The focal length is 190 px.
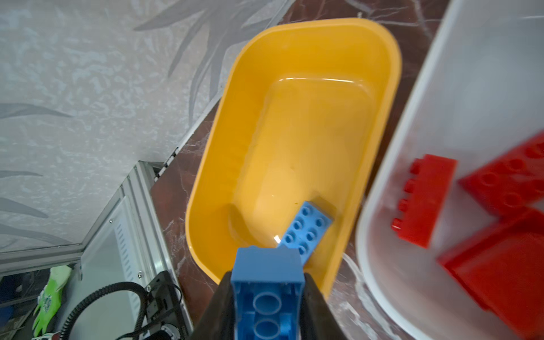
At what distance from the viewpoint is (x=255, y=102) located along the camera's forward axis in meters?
0.25

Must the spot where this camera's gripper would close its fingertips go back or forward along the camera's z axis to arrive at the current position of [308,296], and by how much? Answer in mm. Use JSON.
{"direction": "back", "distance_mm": 20}

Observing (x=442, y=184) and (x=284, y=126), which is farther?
(x=284, y=126)

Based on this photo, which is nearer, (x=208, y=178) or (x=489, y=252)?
(x=489, y=252)

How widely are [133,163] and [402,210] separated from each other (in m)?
0.47

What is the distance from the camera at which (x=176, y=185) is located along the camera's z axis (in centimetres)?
33.7

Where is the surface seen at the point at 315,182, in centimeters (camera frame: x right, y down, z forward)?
(5.6, 1.2, 21.3)

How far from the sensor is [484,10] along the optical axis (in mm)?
143

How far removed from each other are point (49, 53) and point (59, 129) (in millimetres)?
110

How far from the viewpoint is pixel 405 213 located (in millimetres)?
147

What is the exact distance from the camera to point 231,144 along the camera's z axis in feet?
0.78

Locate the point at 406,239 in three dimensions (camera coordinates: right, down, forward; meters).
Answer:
(0.107, 0.048, 0.144)

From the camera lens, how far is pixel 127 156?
0.39 meters

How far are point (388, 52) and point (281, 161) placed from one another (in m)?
0.14

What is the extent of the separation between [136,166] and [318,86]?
39.1 centimetres

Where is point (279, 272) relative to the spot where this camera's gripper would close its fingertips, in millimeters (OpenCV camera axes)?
(7, -9, -10)

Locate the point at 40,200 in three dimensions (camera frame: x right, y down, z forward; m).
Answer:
(-0.417, 0.051, 0.356)

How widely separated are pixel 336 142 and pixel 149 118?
336mm

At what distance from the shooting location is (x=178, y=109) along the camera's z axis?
1.235 feet

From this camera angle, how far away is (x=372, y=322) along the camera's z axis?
174 millimetres

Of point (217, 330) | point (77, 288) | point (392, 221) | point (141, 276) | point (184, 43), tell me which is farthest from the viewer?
point (77, 288)

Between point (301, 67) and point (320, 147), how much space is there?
93mm

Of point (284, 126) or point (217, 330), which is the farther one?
point (284, 126)

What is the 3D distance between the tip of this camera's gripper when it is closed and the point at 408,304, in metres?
0.11

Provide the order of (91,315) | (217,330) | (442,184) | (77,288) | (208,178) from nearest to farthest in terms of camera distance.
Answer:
1. (217,330)
2. (442,184)
3. (208,178)
4. (91,315)
5. (77,288)

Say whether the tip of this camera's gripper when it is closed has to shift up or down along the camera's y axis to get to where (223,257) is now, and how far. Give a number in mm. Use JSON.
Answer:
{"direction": "down", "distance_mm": 40}

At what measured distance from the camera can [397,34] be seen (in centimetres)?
19.8
